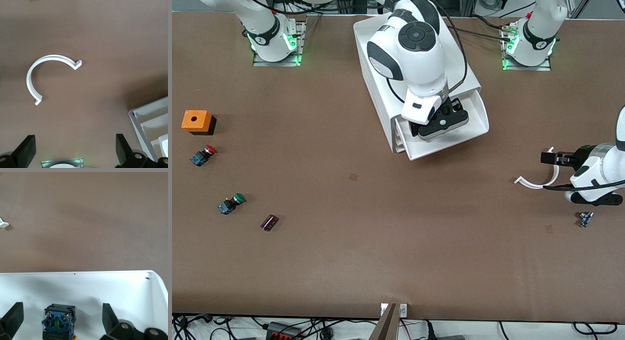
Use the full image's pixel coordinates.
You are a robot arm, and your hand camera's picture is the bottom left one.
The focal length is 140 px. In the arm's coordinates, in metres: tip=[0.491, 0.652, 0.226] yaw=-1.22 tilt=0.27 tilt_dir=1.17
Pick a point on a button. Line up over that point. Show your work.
Button: at (59, 323)
Where the gripper would land: (68, 300)
Offset right in the picture ≈ -0.005 m
Offset up in the picture ≈ -0.019 m
Picture right, in the arm's axes = (cos(yaw), sin(yaw)) = (cos(-1.22), sin(-1.22)) = (0.344, -0.939)
Picture up, in the arm's axes = (-sin(yaw), cos(yaw)) = (0.939, 0.344)
Move = offset right × picture right + offset up × picture up = -0.005 × (0.344, -0.939) + (-0.019) × (0.939, 0.344) = (-0.020, -0.002) m
Goal = tip + move = (0.491, 0.652) + (-0.020, -0.002) = (0.471, 0.650) m
Distance to move = √((-0.020)² + (-0.002)²) = 0.02010 m
Lined up to begin with (within 0.02 m)? 0.02010 ≥ 0.02, so no
